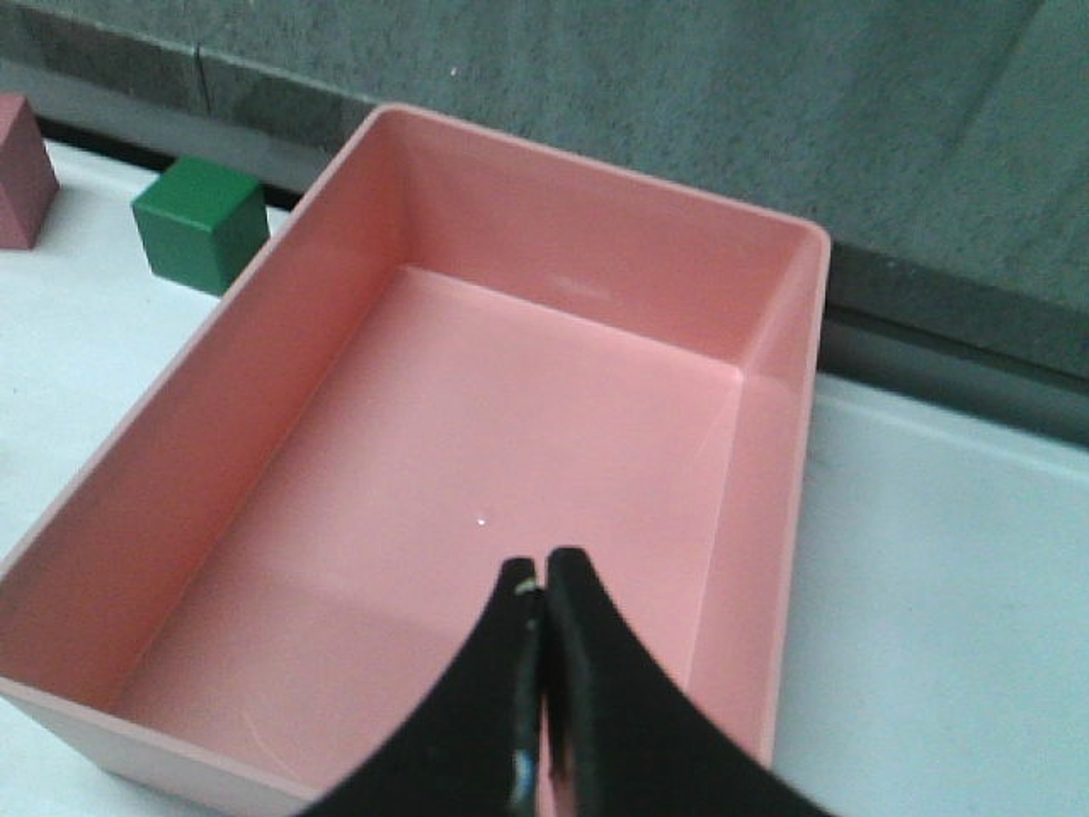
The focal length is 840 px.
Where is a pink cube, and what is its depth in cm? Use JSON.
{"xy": [28, 182], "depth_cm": 47.3}
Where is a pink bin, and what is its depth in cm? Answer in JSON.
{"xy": [501, 348], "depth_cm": 47.0}
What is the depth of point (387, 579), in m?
0.37
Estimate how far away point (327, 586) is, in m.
0.36
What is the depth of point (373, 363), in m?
0.45
